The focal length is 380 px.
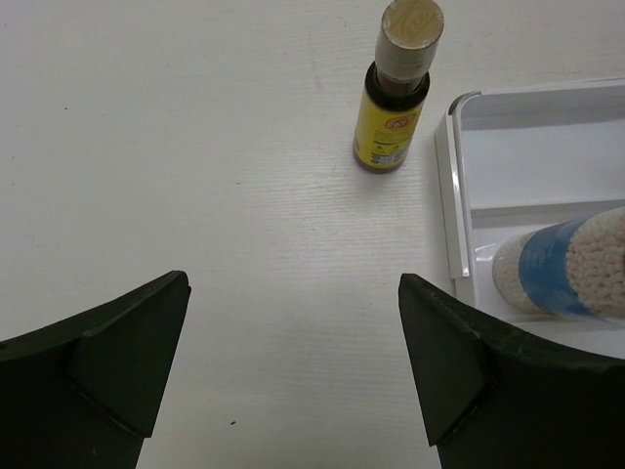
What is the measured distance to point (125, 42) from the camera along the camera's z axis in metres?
0.354

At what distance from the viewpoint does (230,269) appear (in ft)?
1.021

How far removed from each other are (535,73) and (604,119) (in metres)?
0.064

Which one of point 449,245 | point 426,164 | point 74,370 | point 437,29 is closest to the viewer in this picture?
point 74,370

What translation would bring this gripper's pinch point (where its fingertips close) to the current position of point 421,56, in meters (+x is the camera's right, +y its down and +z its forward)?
(0.058, -0.099, 0.024)

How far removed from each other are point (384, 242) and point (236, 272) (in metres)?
0.120

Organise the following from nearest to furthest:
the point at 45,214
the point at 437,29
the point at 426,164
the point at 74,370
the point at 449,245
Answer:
1. the point at 74,370
2. the point at 437,29
3. the point at 449,245
4. the point at 426,164
5. the point at 45,214

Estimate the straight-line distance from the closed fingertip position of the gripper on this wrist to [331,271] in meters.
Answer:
0.157

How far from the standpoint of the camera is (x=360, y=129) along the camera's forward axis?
261mm

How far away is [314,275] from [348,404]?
0.100 meters

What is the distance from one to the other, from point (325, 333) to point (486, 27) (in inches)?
11.45

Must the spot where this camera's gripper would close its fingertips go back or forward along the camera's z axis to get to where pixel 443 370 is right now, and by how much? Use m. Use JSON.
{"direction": "back", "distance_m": 0.049}

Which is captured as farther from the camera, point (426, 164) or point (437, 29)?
point (426, 164)

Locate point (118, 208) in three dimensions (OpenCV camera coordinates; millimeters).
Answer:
(-160, -25, 328)

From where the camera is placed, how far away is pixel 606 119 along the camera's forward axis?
296 millimetres

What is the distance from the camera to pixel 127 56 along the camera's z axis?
1.153 ft

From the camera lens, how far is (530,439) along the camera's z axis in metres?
0.065

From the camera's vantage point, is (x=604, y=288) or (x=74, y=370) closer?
(x=74, y=370)

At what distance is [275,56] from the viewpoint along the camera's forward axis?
33.8 cm

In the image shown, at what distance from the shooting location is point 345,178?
31.5 cm

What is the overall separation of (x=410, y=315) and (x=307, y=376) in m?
0.182

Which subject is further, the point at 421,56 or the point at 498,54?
the point at 498,54

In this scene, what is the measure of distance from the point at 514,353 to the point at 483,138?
0.271 metres

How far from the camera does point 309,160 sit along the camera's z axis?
0.320 meters

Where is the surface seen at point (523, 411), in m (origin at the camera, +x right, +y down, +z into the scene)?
(0.037, 0.029, 0.063)

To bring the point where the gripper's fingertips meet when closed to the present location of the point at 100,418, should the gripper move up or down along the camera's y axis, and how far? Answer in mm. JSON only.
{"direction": "down", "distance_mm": 26}

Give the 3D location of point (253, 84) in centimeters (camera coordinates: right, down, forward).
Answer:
(-4.5, -13.5, 33.5)
